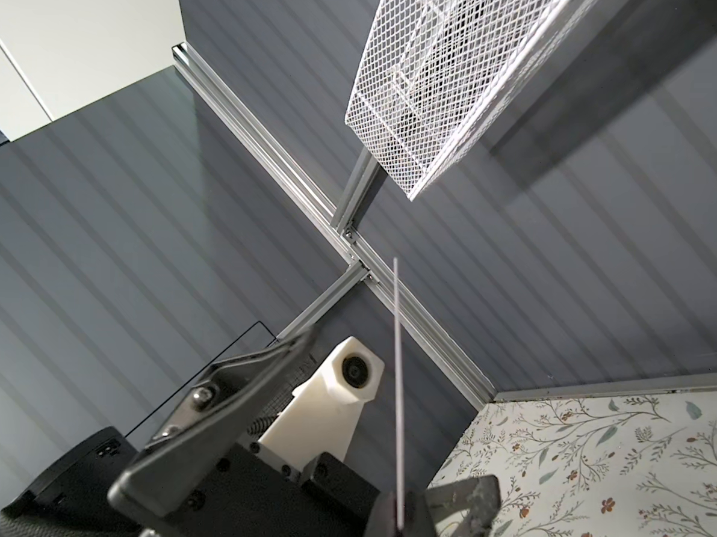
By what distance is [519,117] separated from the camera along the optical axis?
0.42 metres

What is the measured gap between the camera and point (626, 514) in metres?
0.35

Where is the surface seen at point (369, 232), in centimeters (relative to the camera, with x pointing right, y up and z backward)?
(2.6, 6.7, -82.7)

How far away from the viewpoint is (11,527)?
20.3 cm

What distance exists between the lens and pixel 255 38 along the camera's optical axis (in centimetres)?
70.8

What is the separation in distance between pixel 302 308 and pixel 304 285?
0.05 metres

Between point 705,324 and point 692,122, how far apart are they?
216mm

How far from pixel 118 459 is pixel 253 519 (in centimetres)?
10.2

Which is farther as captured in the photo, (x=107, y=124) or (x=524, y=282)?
(x=107, y=124)

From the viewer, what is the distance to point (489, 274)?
2.035ft

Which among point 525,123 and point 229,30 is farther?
point 229,30

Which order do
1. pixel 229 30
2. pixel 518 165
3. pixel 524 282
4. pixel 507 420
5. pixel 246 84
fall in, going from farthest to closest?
pixel 246 84 → pixel 229 30 → pixel 507 420 → pixel 524 282 → pixel 518 165

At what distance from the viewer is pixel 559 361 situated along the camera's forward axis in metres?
0.62

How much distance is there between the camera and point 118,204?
80.8cm

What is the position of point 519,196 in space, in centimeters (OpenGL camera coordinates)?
(20.1, 8.3, -48.5)

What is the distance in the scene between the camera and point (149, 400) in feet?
2.35

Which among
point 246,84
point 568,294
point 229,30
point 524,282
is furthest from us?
point 246,84

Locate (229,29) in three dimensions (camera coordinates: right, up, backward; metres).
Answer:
(-0.219, 0.389, -0.755)

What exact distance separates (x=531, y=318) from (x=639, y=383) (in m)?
0.17

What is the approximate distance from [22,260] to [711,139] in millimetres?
952

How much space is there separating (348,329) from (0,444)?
554 mm

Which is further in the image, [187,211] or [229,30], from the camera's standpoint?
[187,211]

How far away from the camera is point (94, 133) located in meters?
0.84
